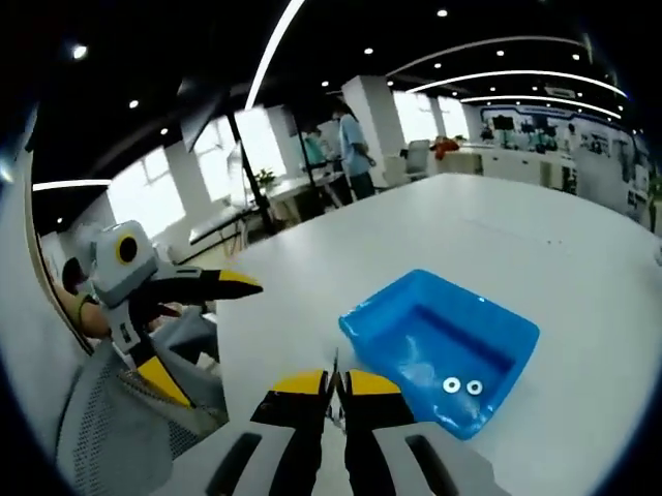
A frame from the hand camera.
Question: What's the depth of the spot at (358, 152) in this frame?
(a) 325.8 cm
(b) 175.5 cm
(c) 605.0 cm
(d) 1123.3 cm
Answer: b

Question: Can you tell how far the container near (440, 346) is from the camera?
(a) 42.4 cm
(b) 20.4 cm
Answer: b

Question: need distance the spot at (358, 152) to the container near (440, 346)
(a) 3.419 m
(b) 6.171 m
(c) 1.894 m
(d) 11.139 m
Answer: c

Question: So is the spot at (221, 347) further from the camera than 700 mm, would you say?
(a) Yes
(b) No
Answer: b

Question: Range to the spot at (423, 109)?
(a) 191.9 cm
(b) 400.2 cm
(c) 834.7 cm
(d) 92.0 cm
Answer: b

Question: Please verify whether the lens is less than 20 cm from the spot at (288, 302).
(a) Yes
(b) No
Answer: b

